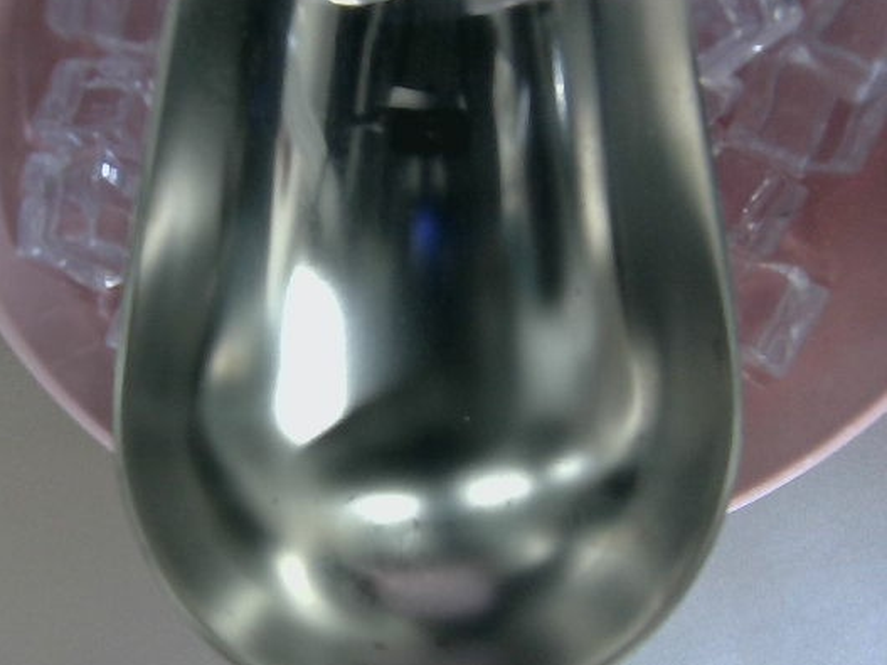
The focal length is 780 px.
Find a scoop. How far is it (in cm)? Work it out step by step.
Location: (428, 374)
Endpoints: (123, 346), (732, 346)
Size in pixels = 732 - 123 = 609 px
True size ~ 9.8 cm
Distance from the camera = focal length * true size / size in pixels = 780 * 9.8 / 609 = 12.6 cm
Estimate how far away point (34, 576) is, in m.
0.319
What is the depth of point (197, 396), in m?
0.130
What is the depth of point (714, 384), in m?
0.128
